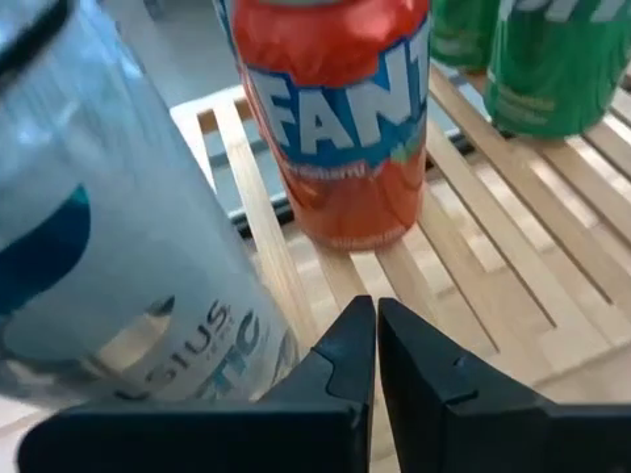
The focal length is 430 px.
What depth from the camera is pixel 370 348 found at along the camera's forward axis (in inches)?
2.95

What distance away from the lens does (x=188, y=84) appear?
2.165 meters

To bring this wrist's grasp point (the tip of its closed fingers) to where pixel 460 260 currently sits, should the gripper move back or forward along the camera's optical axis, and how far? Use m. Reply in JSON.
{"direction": "forward", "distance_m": 0.086}

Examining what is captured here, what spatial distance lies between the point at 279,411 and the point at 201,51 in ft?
8.419

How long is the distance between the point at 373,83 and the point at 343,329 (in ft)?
0.255

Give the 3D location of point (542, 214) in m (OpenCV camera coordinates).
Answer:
(0.110, -0.011, 0.201)

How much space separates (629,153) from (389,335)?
0.672ft

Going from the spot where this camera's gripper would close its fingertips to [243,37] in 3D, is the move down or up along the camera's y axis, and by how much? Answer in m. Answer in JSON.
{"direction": "up", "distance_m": 0.080}

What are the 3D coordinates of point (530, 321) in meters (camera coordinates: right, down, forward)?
(0.091, 0.036, 0.175)

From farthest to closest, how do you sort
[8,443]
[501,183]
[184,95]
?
[184,95] → [8,443] → [501,183]

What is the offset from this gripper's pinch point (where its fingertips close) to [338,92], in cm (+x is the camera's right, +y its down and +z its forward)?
(-0.9, -6.3, 1.8)

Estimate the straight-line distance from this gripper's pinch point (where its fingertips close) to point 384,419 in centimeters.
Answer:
7.5

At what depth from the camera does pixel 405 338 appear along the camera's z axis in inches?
3.10

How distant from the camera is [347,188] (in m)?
0.161

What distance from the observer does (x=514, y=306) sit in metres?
0.179

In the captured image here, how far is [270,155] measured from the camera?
267 millimetres

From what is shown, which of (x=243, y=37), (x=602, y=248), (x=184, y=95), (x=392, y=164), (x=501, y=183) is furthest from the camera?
(x=184, y=95)

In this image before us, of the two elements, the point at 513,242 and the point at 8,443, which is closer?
the point at 513,242

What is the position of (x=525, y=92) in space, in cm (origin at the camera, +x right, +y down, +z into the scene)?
(10.3, -7.0, 20.3)

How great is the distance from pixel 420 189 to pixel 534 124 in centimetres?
8.0

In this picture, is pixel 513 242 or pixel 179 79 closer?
pixel 513 242

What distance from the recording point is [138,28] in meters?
2.585

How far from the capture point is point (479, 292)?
0.604ft

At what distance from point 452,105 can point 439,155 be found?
0.043 metres

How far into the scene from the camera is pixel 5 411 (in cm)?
37.9

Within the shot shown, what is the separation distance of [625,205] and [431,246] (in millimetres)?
94

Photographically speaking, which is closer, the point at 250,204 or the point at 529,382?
the point at 529,382
